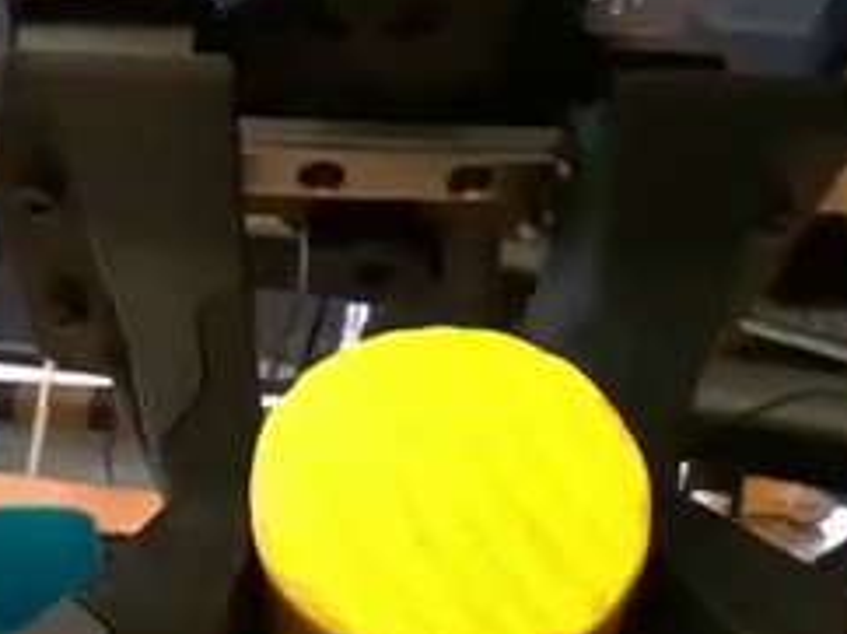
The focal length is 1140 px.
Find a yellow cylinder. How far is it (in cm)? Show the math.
Position in the image: (449, 478)
Endpoints: (274, 609), (617, 609)
Size in the image = 617 - 274 = 343 px
Actual size ≈ 2.5 cm
Depth = focal length · actual size / size in the image = 1140 · 2.5 / 343 = 8.3 cm
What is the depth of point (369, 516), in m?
0.09
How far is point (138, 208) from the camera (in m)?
0.13
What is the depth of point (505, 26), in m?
0.15
